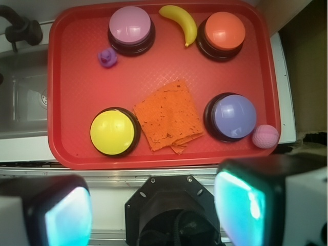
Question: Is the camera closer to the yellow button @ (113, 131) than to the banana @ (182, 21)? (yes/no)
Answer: Yes.

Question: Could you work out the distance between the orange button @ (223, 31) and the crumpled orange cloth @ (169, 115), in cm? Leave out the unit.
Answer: 16.8

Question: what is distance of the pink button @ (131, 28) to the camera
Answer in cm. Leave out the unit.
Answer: 28.3

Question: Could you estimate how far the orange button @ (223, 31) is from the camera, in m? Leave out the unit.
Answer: 0.276

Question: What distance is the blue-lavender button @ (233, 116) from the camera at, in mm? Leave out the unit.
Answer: 264

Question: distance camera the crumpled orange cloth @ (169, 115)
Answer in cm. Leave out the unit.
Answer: 28.6

